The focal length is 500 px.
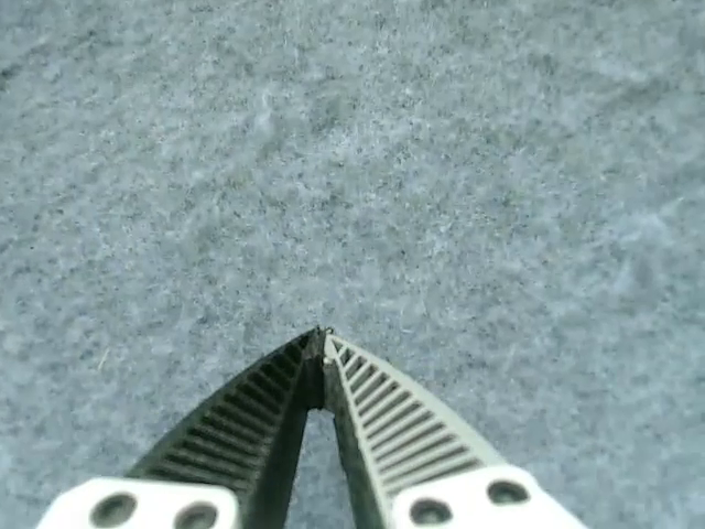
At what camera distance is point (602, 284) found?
0.133 m

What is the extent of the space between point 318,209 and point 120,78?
0.078 meters

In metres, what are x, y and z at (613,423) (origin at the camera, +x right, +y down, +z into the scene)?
(0.067, 0.041, 0.129)

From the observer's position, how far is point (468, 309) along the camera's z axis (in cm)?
13.6

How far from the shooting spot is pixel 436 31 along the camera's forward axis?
0.147 metres

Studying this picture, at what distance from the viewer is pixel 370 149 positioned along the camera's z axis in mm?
145

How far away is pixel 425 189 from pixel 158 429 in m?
0.103

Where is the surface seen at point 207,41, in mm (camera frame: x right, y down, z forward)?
(-45, -69, 156)

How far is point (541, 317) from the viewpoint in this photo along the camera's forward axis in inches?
5.27

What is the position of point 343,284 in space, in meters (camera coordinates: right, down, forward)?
(-0.003, 0.006, 0.142)

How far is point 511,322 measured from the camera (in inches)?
5.30

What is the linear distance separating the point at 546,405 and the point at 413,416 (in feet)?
0.171

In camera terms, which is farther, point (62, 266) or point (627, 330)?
point (62, 266)

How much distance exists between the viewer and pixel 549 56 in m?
0.142

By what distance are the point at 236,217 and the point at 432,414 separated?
0.274ft

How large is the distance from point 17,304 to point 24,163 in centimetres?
4.5

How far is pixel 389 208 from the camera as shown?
0.143 metres

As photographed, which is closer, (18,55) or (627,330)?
(627,330)

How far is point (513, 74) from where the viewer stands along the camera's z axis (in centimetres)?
14.2

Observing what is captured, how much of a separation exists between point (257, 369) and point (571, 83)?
11.5 centimetres

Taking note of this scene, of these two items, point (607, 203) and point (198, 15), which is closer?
point (607, 203)
